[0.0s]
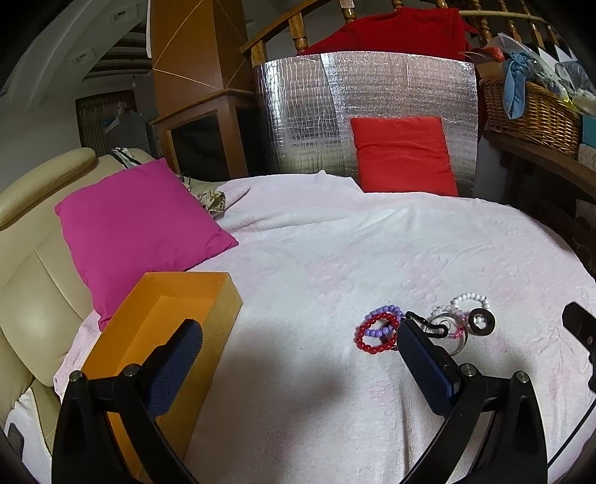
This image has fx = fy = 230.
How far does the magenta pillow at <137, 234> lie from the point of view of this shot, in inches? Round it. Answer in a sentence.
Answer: The range from the camera to the magenta pillow at <137, 234> is 16 inches.
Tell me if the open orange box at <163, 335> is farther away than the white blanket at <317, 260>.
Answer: nope
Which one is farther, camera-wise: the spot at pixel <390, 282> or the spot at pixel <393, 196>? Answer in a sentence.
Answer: Out of the spot at pixel <390, 282> and the spot at pixel <393, 196>, the one further from the camera is the spot at pixel <393, 196>.
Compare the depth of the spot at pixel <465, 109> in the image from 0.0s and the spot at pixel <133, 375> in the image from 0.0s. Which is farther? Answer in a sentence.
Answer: Checking the spot at pixel <465, 109> in the image from 0.0s against the spot at pixel <133, 375> in the image from 0.0s, the farther from the camera turns out to be the spot at pixel <465, 109> in the image from 0.0s.
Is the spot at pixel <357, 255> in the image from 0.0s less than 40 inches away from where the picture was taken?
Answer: yep
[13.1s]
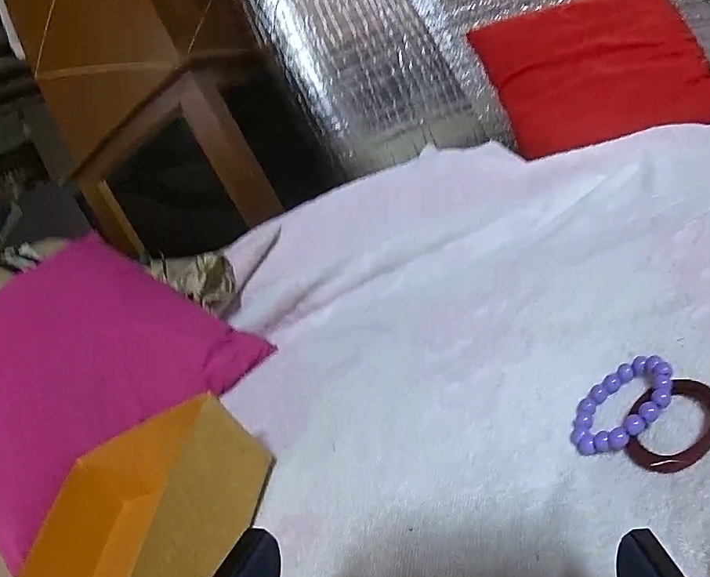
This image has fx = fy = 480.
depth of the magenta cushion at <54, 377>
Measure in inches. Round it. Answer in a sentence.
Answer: The magenta cushion at <54, 377> appears at a camera distance of 17 inches.
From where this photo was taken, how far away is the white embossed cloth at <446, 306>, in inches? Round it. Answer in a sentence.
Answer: From the lens, the white embossed cloth at <446, 306> is about 15 inches away.
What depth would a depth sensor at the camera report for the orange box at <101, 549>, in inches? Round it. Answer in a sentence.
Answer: The camera is separated from the orange box at <101, 549> by 13 inches.
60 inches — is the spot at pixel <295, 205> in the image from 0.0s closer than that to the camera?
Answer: yep
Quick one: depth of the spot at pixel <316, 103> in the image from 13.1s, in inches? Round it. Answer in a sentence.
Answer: The picture puts the spot at pixel <316, 103> in the image from 13.1s at a depth of 40 inches.
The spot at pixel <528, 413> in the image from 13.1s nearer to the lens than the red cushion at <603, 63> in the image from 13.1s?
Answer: yep
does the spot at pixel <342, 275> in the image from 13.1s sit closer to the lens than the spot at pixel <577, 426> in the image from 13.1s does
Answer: nope
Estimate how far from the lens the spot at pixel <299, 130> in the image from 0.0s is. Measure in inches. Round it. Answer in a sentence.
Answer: The spot at pixel <299, 130> in the image from 0.0s is at a depth of 37 inches.
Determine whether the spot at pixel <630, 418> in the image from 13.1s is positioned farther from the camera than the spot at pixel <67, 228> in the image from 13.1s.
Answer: nope
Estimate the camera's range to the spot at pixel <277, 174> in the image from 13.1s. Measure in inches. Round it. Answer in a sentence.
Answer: The spot at pixel <277, 174> in the image from 13.1s is at a depth of 38 inches.
